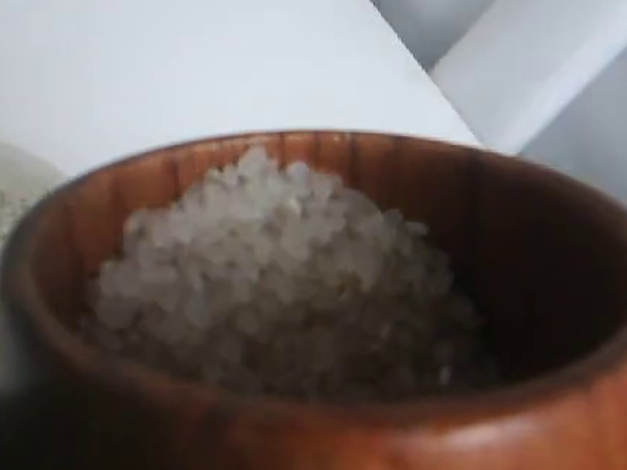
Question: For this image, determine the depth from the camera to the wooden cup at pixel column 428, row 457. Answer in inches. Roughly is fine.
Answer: 2 inches

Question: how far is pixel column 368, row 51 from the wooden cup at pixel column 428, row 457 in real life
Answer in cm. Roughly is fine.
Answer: 45 centimetres

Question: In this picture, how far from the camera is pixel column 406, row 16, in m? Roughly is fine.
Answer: 0.53 metres

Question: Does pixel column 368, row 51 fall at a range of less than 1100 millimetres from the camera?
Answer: yes

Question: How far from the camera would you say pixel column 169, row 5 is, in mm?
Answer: 433 millimetres

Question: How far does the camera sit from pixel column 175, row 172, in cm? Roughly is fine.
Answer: 11 centimetres

